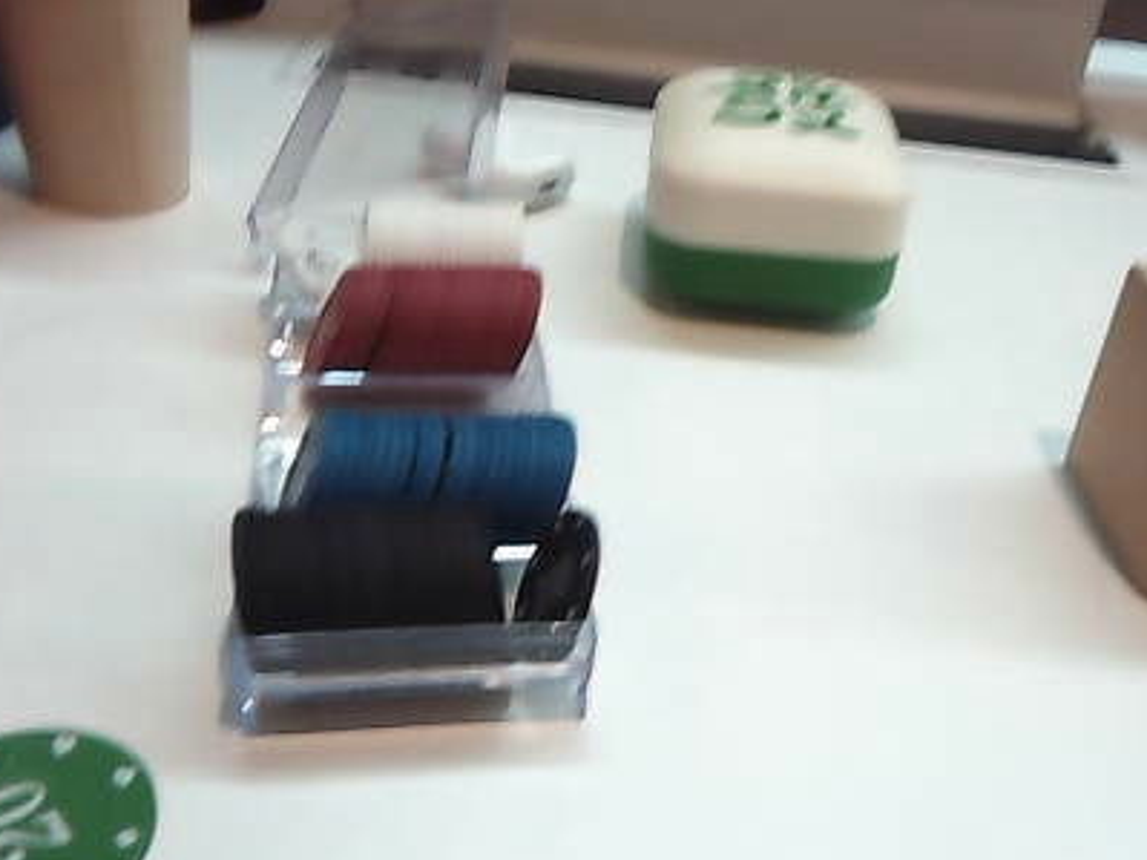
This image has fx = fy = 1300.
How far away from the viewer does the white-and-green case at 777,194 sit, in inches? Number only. 16.2
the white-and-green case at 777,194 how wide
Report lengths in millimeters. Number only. 83
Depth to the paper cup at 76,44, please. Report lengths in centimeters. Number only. 41.7
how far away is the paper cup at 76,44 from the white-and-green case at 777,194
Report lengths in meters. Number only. 0.228
